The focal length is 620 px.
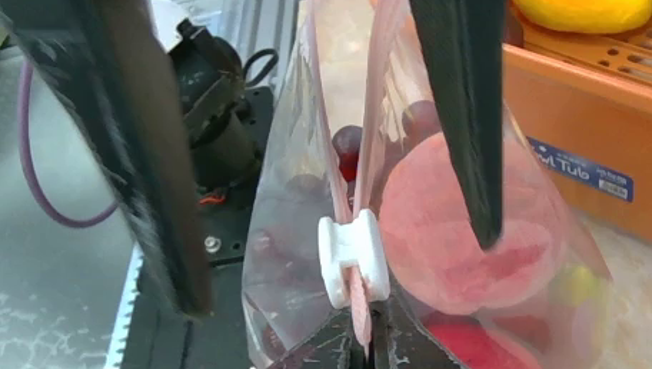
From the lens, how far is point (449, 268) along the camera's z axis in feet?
0.63

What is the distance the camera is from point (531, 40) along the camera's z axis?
0.53 meters

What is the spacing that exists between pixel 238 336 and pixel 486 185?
15.27 inches

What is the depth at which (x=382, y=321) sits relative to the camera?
0.11 meters

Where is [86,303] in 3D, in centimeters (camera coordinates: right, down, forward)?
(-19.9, 10.1, 53.7)

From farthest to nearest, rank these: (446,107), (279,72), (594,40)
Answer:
1. (279,72)
2. (594,40)
3. (446,107)

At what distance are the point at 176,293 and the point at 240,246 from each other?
1.323 ft

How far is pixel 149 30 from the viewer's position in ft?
0.41

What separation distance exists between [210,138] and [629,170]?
32.0 centimetres

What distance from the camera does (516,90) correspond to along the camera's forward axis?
13.67 inches

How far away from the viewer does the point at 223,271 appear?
51.0 centimetres

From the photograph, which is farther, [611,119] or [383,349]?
[611,119]

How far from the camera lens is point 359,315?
116mm

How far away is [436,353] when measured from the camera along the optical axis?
0.10 meters

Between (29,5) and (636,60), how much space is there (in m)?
0.50

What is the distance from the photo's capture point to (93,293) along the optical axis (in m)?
0.54

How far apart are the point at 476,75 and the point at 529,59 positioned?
234 mm

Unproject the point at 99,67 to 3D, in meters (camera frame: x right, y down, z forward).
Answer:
(-0.033, -0.017, 0.096)

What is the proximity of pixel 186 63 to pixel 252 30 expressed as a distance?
255 mm

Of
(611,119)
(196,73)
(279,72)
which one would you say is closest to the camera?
(611,119)

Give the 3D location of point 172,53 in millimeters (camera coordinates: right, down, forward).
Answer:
(-111, -96, 471)

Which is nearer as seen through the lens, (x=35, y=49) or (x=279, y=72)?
(x=35, y=49)
